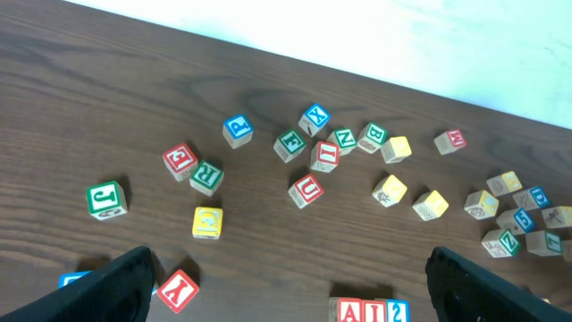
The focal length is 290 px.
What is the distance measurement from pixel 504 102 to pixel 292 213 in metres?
0.473

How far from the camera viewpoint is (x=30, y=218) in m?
0.306

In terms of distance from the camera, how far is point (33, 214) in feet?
1.010

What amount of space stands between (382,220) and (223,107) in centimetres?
27.7

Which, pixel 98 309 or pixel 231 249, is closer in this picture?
pixel 98 309

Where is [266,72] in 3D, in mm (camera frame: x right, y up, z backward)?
(-33, 141, -458)

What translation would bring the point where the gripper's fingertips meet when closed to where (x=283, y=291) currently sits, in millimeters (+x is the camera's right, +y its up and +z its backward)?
(-4, -120, -248)

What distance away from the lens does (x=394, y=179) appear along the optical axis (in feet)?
1.330

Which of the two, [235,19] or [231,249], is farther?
[235,19]

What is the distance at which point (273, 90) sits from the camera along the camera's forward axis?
0.446 meters

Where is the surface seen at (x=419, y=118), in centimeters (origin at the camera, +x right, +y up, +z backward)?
(22.9, 7.5, -50.5)

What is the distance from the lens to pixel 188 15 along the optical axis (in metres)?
0.427

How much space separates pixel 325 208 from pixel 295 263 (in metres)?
0.083

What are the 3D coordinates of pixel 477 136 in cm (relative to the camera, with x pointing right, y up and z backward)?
(34.7, 4.6, -52.6)

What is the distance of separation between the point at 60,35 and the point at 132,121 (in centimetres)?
16.4

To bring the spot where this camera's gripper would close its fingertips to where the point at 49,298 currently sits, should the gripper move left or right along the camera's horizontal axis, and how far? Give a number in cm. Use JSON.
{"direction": "left", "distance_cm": 5.0}

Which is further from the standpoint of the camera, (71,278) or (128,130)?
(128,130)

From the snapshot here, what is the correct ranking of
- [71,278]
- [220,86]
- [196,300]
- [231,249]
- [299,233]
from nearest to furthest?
[71,278] → [196,300] → [231,249] → [299,233] → [220,86]

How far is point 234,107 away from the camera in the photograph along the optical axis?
16.47 inches

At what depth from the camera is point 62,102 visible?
0.359 meters

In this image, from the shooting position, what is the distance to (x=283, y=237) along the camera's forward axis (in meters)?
0.367

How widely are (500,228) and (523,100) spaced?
0.834 ft

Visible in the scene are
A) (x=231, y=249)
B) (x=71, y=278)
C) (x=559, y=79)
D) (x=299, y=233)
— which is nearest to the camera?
(x=71, y=278)

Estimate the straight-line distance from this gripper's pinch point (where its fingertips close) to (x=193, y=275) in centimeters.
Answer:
27.0

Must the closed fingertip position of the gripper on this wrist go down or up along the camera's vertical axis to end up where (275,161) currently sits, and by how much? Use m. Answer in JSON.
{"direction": "up", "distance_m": 0.034}

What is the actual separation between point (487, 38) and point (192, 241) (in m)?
0.495

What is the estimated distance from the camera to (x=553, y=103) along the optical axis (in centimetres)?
53.8
